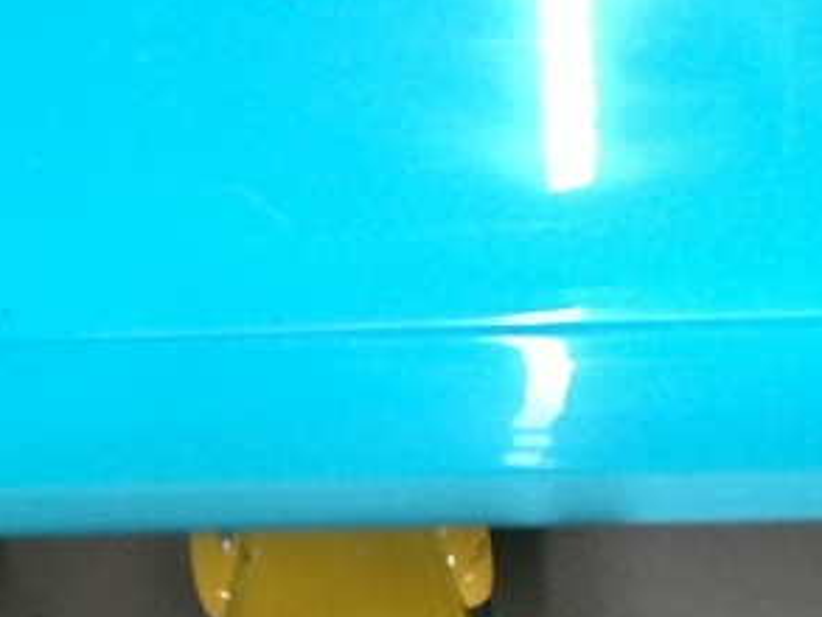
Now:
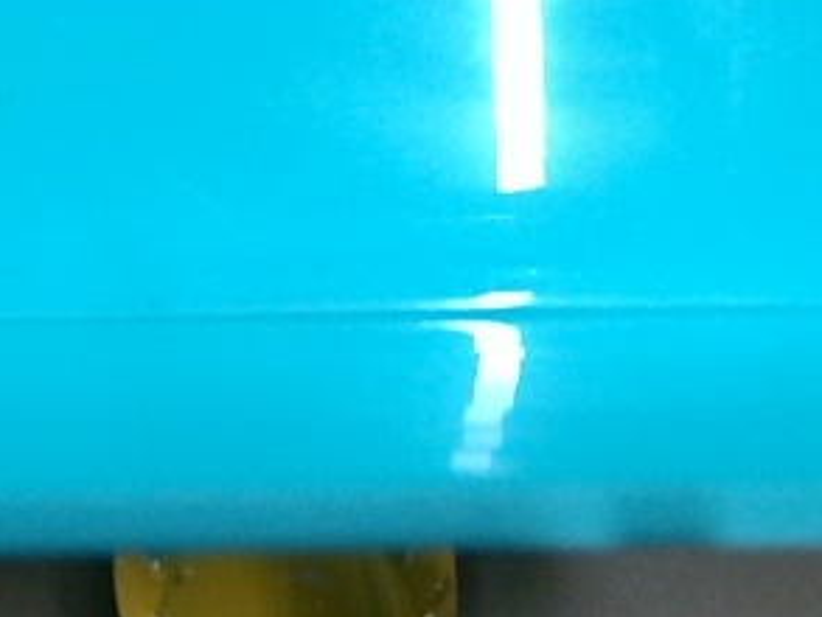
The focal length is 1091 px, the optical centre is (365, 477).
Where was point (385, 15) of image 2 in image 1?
[447, 56]
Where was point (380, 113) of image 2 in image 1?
[441, 145]
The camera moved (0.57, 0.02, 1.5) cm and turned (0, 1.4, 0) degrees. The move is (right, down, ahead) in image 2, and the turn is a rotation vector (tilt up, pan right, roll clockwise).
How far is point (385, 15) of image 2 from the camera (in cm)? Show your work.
Same point in image 1: (447, 56)
Lens distortion: small
With the camera's turn undone = (447, 56) rotated by (0, -1.4, 0) degrees = (420, 57)
Parallax in y = 57 - 15 = 42 px
Pixels from centre = 57 - 477 = -420 px
Depth = (focal length * move down - pixels from centre * move ahead) / parallax = (1091 * 0.02 - (-420) * 1.5) / 42 = (21.82 - (-630)) / 42 = 651.82 / 42 = 15.5 cm
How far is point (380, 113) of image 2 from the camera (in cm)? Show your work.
Same point in image 1: (441, 145)
Lens distortion: small
With the camera's turn undone = (441, 145) rotated by (0, -1.4, 0) degrees = (414, 145)
Parallax in x = 414 - 380 = 34 px
Pixels from centre = 414 - 365 = 49 px
Depth = (focal length * move right - pixels from centre * move ahead) / parallax = (1091 * 0.57 - 49 * 1.5) / 34 = (621.87 - 73.5) / 34 = 548.37 / 34 = 16.1 cm
